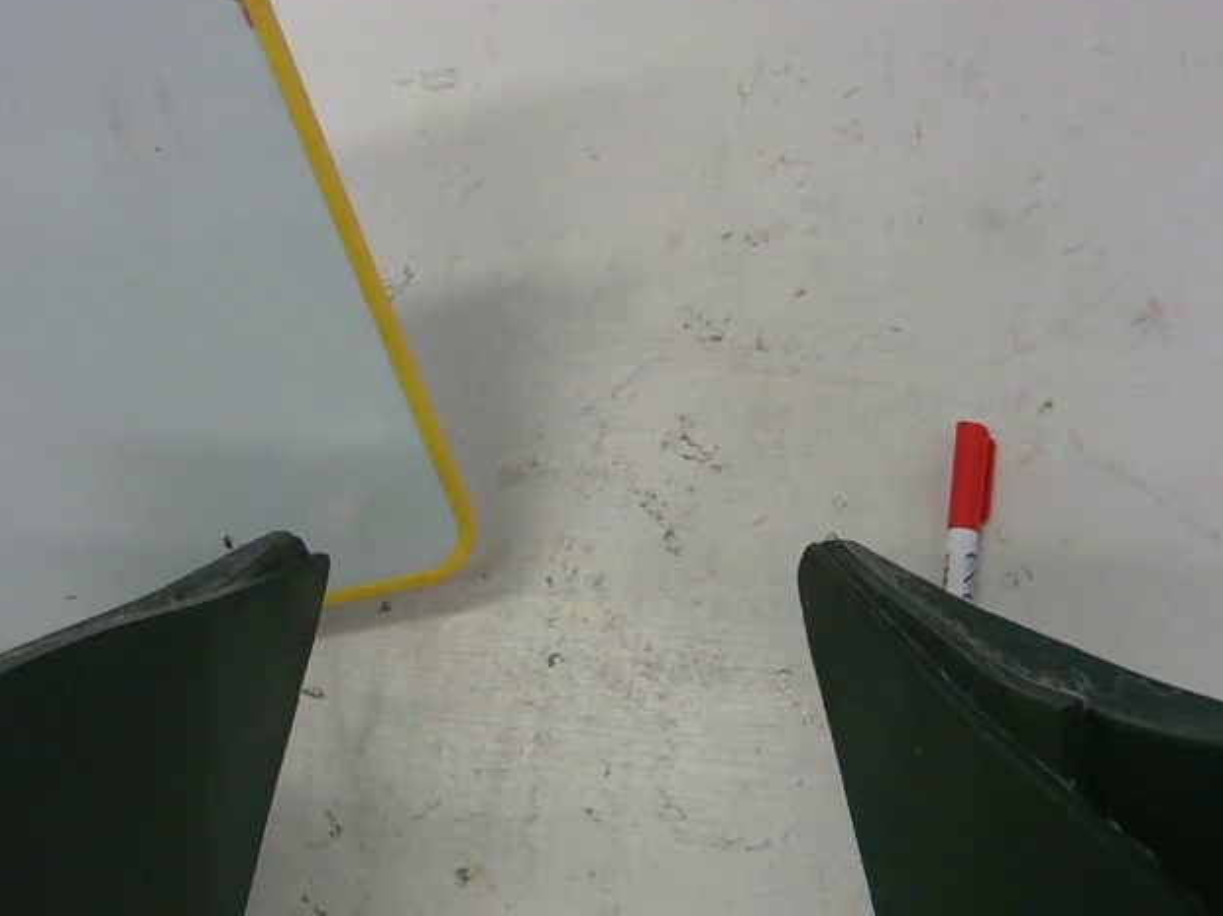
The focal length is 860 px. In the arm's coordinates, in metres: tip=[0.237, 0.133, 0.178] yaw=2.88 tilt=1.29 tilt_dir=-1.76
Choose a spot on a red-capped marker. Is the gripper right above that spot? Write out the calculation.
Red-capped marker: at (976, 449)
Going straight down, the gripper lands at: (691, 683)
Offset right in the picture ≈ 0.109 m
Offset up in the picture ≈ 0.078 m
Picture right, in the arm's axes = (cos(yaw), sin(yaw)) = (cos(2.88), sin(2.88)) = (-0.966, 0.259)
Picture up, in the arm's axes = (-sin(yaw), cos(yaw)) = (-0.259, -0.966)
Move = offset right × picture right + offset up × picture up = 0.109 × (-0.966, 0.259) + 0.078 × (-0.259, -0.966) = (-0.125, -0.047) m
New position = tip + move = (0.237, 0.133) + (-0.125, -0.047) = (0.112, 0.086) m
Length of the move = √((-0.125)² + (-0.047)²) = 0.134 m
Lined up (within 0.02 m)? 0.134 ≥ 0.02, so no
